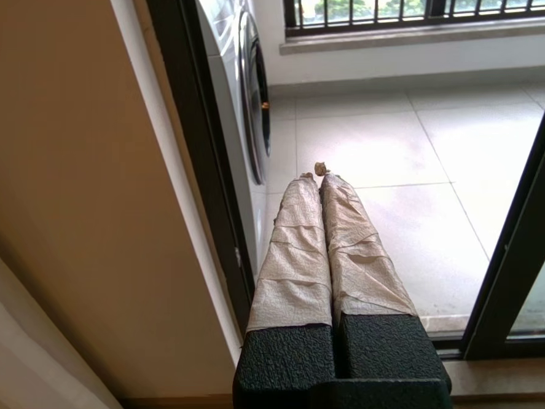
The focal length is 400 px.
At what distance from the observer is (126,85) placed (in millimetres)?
439

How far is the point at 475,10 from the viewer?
2136 mm

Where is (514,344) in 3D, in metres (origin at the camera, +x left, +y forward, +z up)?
(-0.615, 0.979, -0.357)

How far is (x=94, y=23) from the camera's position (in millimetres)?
397

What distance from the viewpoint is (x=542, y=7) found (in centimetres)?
213.9

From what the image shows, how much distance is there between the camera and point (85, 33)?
40.3cm

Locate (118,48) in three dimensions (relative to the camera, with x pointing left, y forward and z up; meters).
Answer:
(0.159, 0.412, 0.159)

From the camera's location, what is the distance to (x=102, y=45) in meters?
0.411

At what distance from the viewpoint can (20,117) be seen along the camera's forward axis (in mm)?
471

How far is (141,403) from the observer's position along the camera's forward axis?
39.12 inches

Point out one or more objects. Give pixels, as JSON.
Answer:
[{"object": "door sill", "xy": [534, 371]}]
